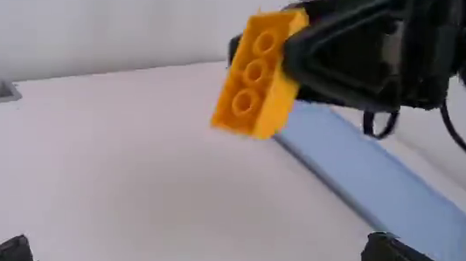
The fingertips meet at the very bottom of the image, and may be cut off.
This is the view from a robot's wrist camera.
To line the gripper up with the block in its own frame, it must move 2.2 centimeters up.
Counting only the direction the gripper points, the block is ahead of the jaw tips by 8.9 centimeters.
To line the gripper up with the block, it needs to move 2.6 centimeters right.
